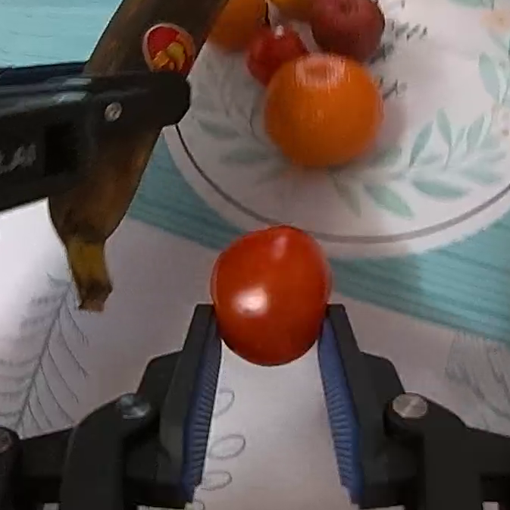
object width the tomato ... 3 centimeters.
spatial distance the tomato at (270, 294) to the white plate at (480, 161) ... 11 centimeters.
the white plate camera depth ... 18 centimeters.
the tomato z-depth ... 11 centimeters.
